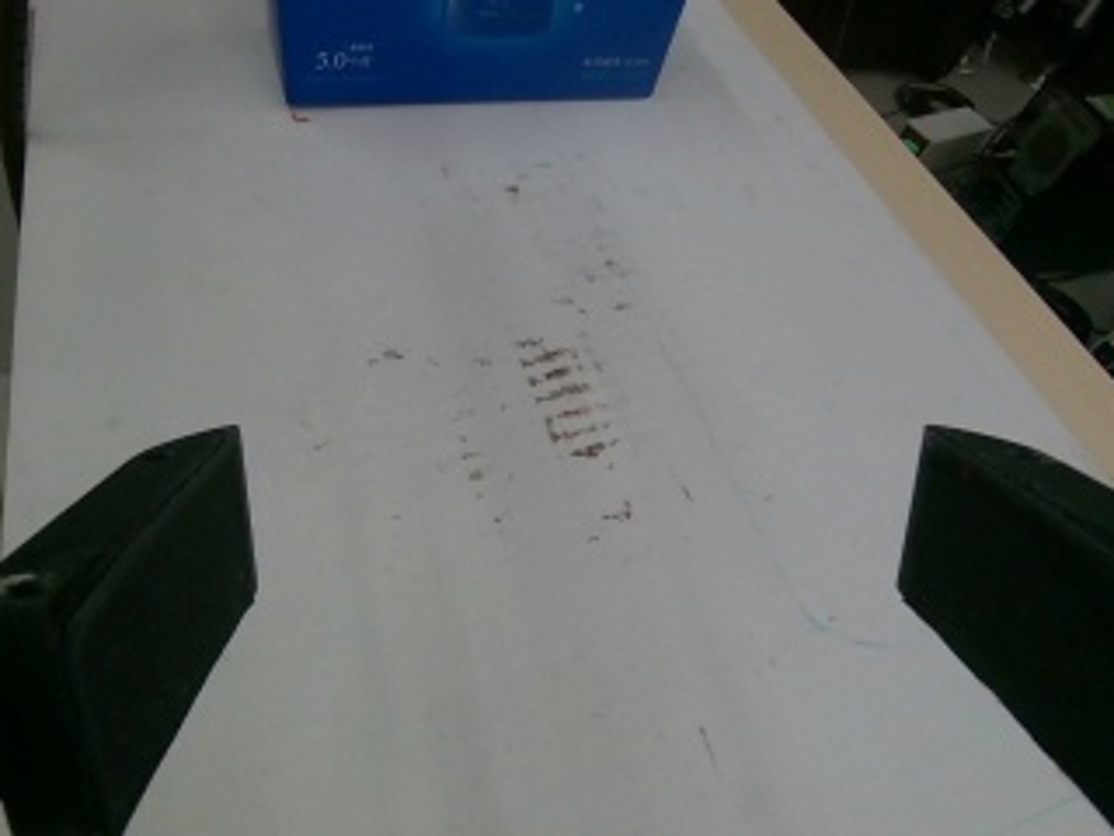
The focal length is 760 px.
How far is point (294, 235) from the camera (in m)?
0.397
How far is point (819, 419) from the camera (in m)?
0.378
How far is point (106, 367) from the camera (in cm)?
33.5
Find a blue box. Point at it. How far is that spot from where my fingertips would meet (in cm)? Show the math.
Where the fingertips would meet: at (566, 475), depth ≈ 11.2 cm
Blue box: at (367, 50), depth ≈ 43.7 cm
Ahead = object depth - fingertip depth = 43.7 - 11.2 = 32.5 cm
Right of the fingertips ≈ -8.9 cm
Down from the fingertips ≈ -22.3 cm
Distance = sqrt(ahead^2 + right^2 + down^2) = sqrt(32.5^2 + (-8.9)^2 + (-22.3)^2) = 40.4 cm
